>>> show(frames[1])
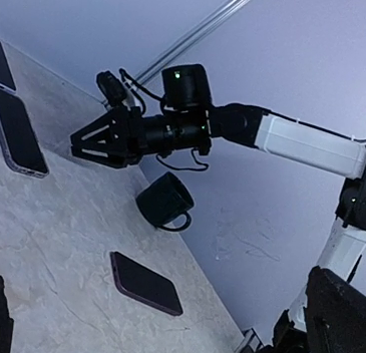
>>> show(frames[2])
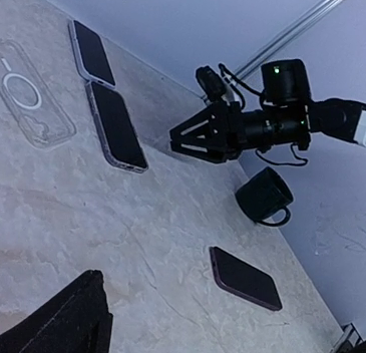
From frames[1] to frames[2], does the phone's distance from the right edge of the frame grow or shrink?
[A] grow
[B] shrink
B
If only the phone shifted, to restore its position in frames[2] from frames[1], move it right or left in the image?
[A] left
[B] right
B
